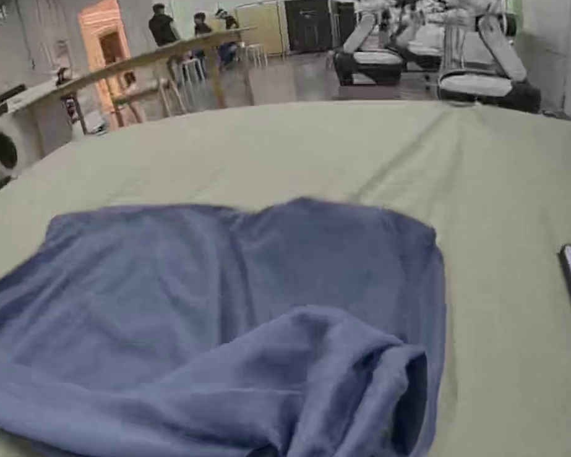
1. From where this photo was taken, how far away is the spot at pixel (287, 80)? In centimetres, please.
472 centimetres
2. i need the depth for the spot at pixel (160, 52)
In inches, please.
70 inches
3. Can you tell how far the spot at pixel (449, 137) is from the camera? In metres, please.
0.65 metres
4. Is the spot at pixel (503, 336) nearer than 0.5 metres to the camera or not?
yes
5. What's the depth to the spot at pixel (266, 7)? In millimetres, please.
6854 millimetres
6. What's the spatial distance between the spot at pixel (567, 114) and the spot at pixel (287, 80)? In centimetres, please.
349 centimetres
